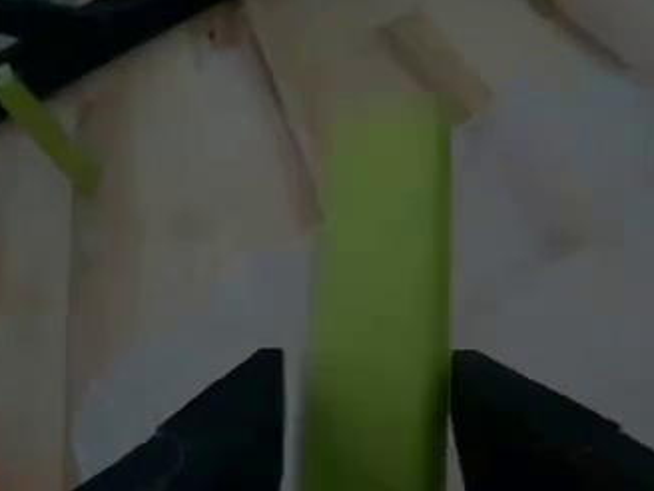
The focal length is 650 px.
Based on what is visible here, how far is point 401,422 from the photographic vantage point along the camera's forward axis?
0.093 meters

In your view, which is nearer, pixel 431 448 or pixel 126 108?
pixel 431 448

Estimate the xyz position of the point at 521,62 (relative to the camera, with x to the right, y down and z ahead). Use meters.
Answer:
(0.092, -0.086, 0.311)

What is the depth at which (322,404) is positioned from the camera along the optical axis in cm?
9.5

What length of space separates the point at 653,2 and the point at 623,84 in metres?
0.057

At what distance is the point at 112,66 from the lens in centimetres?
47.6

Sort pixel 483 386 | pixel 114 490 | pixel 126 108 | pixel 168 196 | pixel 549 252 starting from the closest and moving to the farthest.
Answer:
pixel 114 490, pixel 483 386, pixel 549 252, pixel 168 196, pixel 126 108

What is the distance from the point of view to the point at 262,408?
0.082 m

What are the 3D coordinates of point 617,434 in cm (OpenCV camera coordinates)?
(3.4, 2.2, 7.6)

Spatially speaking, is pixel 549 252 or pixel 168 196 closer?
pixel 549 252

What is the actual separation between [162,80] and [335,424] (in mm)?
381

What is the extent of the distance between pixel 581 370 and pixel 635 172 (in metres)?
0.087

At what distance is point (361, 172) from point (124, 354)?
0.212 metres

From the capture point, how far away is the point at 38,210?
0.385m

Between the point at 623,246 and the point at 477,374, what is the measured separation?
0.159 metres

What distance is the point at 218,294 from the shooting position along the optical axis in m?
0.286

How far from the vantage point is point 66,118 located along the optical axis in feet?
1.474

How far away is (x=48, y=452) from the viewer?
0.262 m

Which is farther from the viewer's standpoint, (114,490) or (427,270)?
(427,270)

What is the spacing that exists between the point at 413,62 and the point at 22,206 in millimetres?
250

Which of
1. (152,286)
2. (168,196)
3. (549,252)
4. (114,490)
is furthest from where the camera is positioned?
(168,196)

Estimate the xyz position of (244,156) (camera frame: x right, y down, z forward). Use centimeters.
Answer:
(-4.4, -4.7, 34.4)

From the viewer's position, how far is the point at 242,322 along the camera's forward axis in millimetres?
271
